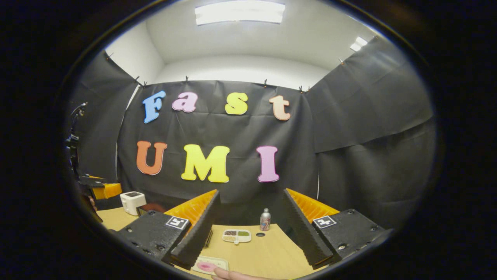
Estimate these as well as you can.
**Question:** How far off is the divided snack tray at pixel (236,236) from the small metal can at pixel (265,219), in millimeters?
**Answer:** 212 mm

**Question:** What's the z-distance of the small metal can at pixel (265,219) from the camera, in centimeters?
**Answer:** 61.8 cm

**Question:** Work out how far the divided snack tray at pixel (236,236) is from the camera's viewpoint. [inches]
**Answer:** 20.6 in

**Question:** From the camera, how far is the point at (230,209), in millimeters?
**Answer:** 787 mm

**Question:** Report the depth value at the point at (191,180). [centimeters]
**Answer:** 80.8 cm

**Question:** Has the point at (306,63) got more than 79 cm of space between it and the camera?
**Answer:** yes

